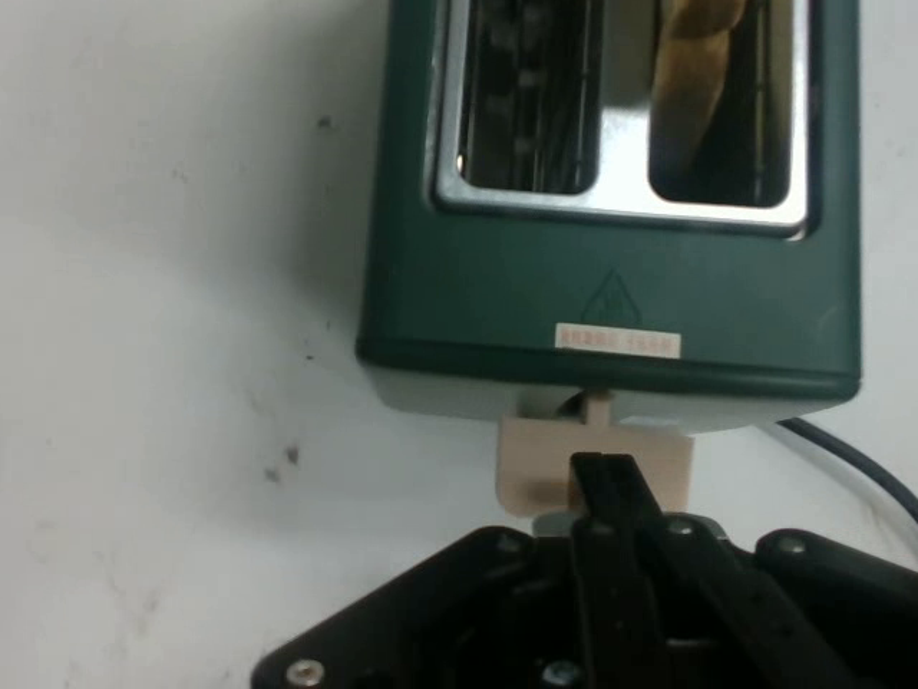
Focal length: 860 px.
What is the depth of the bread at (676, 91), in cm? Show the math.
Physical span ≈ 1.8 cm
Opposite edges: (653, 85), (718, 102)
Apparent span = √((718 - 653)² + (102 - 85)²) = 67 px
Distance = focal length · physical span / apparent span = 860 · 1.8 / 67 = 23.1 cm
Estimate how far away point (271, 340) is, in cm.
38.5
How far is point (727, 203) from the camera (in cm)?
24.0
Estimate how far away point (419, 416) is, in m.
0.381
